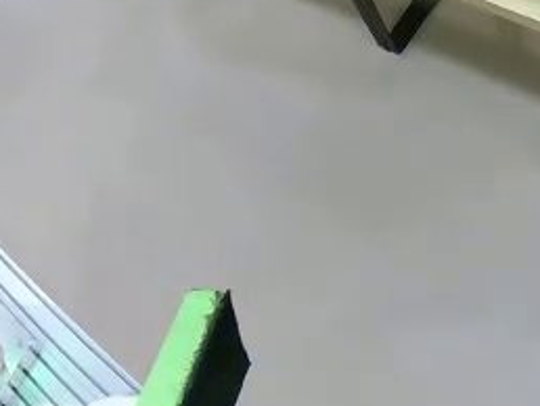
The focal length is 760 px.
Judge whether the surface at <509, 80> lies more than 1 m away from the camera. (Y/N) N
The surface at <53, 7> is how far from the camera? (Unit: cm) 96.4
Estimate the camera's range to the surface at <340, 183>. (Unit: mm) 687
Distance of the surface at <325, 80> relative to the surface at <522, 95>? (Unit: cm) 19.5
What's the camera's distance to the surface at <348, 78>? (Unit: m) 0.721
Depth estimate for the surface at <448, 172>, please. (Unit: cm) 64.2
